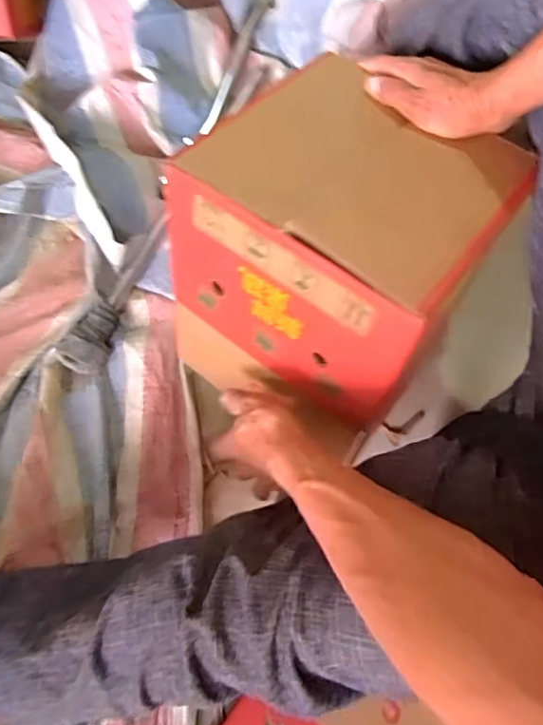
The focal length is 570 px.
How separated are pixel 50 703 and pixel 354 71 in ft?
1.957

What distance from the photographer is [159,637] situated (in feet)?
1.404

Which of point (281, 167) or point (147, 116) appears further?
point (147, 116)

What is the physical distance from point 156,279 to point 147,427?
202 mm

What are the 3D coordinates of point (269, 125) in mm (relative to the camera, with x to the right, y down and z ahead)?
(-2, -213, 489)

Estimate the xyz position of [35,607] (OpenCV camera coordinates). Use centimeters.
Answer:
(-20.0, 20.4, 50.6)

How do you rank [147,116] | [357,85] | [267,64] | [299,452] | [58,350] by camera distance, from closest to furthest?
[299,452], [357,85], [58,350], [147,116], [267,64]

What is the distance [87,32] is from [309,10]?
36.1cm

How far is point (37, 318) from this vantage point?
2.519 feet

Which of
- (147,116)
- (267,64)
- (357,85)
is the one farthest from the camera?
(267,64)

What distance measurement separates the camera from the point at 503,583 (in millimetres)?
289

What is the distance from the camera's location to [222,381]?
0.652 m

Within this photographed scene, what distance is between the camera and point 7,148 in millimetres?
840

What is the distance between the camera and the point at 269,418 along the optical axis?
18.99 inches

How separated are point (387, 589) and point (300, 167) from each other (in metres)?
0.317

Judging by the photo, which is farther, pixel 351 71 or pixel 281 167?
pixel 351 71

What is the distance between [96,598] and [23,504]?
0.707 ft

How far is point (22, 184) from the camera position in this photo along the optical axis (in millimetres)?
760

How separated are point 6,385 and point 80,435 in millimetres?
109

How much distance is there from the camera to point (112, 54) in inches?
34.57

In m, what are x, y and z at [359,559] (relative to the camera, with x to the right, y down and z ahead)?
(0.050, 0.109, 0.338)

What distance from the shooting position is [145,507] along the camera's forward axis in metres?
0.678

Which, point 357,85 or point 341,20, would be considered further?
point 341,20
